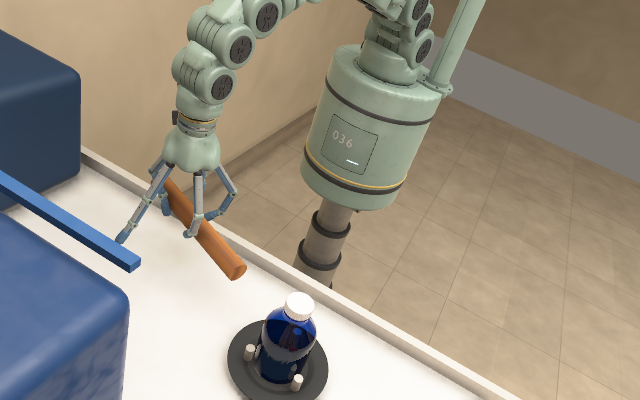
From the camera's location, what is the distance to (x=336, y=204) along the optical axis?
144.1 centimetres

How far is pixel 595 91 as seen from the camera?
19.978ft

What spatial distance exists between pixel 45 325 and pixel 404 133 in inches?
35.79

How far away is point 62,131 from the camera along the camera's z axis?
3.300 feet

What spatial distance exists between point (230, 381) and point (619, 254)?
3.383 metres

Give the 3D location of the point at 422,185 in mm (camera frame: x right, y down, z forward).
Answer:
(694, -98, 3419)

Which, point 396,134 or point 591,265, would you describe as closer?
point 396,134

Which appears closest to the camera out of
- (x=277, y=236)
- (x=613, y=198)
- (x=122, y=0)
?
(x=122, y=0)

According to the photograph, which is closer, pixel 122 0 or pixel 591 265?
pixel 122 0

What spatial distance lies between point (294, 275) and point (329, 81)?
0.492 m

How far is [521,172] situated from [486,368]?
2176 millimetres

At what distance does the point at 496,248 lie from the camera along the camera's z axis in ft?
10.054

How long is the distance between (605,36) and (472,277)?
14.841 ft

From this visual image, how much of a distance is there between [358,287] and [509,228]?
135.9 cm

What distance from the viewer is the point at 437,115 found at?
447.3 centimetres

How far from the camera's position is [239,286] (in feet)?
3.295

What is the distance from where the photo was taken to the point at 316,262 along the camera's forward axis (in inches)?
61.34

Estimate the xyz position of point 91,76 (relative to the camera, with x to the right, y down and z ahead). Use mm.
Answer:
(-725, -392, 1603)

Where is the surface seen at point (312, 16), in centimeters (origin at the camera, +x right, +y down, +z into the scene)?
(-4.3, -105.4, 289.8)

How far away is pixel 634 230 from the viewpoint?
376.9 cm

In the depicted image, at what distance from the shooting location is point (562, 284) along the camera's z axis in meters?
2.959

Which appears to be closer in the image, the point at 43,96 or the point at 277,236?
the point at 43,96

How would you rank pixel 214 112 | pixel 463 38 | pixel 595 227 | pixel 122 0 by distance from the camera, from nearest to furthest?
pixel 214 112 → pixel 463 38 → pixel 122 0 → pixel 595 227
